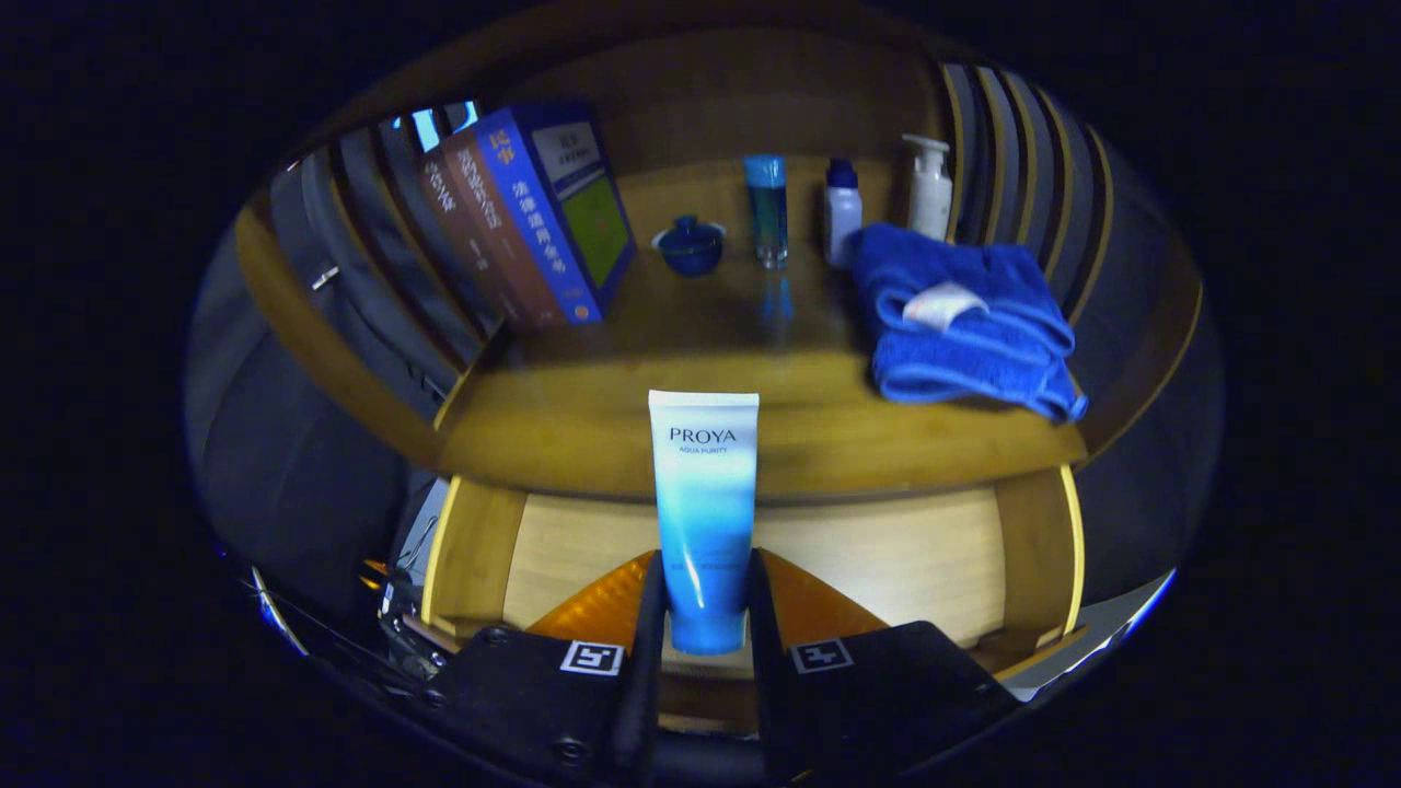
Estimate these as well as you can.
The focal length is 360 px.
When the white pump bottle at (929, 185) is moved to the round blue jar, does it go right or left in the photo?
A) left
B) right
A)

Using the smooth blue-and-white tube as the anchor, say whether the soft folded blue towel at (962, 317) is right or left of it in the image.
A) left
B) right
B)

To drag the open wooden drawer at (876, 557) across to the white pump bottle at (929, 185), does it go up or down in the image?
A) up
B) down
A)

Relative to the photo, should the open wooden drawer at (876, 557) be pushed down or up so it arrives at the round blue jar?
A) down
B) up
B)

Tell me whether the soft folded blue towel at (962, 317) has to head closer to the camera or farther from the camera to reach the smooth blue-and-white tube.
A) closer
B) farther
A)

